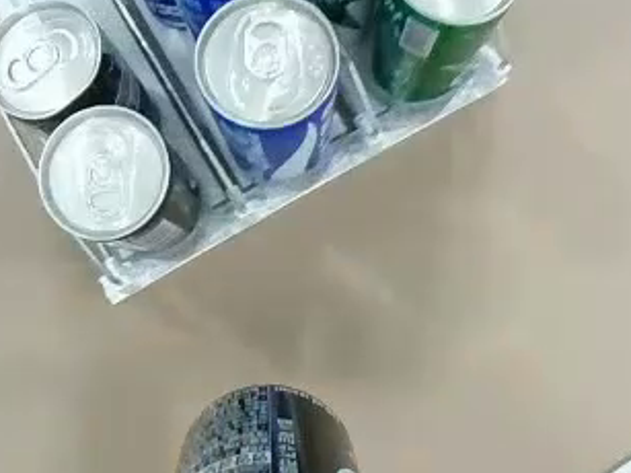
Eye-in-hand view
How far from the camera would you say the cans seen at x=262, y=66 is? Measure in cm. Roughly 25.9 centimetres.
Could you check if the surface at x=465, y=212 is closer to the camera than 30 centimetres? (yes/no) No.
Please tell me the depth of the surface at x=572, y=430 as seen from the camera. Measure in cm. Roughly 38.7 centimetres.
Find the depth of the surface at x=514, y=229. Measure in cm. Roughly 40.0 centimetres.
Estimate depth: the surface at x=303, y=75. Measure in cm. Roughly 26.0 centimetres.
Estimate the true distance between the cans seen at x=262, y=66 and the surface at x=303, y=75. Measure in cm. Roughly 1.5 centimetres.
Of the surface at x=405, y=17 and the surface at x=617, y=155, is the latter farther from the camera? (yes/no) Yes.
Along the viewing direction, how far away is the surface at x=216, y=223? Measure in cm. Roughly 39.2 centimetres.
